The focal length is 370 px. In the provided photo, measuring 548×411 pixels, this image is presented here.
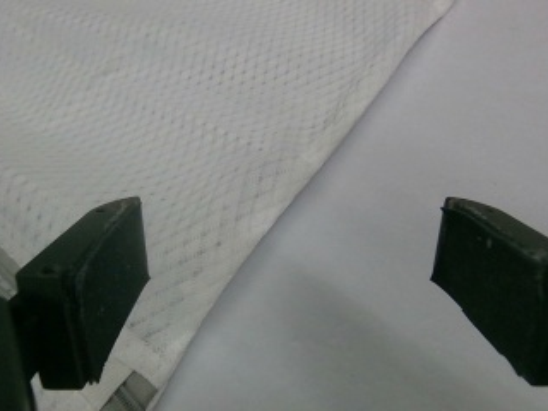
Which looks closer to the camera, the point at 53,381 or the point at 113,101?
the point at 53,381

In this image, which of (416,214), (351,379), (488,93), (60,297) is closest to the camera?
(60,297)

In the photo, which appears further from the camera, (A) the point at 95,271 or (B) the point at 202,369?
(B) the point at 202,369

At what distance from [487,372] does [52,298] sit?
13.7cm

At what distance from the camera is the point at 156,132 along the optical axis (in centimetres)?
19.0

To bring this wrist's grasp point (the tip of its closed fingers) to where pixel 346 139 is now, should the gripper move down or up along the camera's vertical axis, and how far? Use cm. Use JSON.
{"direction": "up", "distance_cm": 4.0}

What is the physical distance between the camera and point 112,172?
0.174 metres

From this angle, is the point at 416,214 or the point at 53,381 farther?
the point at 416,214

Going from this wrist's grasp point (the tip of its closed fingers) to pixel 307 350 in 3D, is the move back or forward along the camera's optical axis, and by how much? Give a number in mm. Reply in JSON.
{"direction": "forward", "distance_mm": 24}

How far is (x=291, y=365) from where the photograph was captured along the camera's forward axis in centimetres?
13.4

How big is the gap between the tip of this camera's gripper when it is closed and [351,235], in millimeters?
54

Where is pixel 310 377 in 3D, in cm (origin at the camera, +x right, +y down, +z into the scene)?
(1.3, 6.1, 13.1)

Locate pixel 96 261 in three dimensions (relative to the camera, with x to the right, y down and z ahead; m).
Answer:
(-0.035, 0.011, 0.073)

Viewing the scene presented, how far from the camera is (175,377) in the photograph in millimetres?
131

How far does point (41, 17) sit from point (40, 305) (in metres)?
0.258

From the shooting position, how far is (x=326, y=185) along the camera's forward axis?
0.173m

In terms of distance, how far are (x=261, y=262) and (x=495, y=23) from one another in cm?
21.3

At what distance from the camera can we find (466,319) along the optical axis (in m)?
0.140

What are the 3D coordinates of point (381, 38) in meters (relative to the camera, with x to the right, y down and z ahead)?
(0.065, -0.101, 0.225)

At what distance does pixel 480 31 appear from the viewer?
0.751 ft

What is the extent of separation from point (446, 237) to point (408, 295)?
5.5 cm

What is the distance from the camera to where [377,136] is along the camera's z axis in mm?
188

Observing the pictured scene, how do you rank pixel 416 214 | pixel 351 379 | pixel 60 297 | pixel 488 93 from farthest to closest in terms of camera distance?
pixel 488 93 > pixel 416 214 > pixel 351 379 > pixel 60 297

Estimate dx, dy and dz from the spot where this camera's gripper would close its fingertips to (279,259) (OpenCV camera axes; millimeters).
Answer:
(-5, 16, 43)

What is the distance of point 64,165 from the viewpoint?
6.89 inches

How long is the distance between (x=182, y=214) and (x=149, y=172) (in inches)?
1.20

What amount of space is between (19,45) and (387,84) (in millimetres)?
227
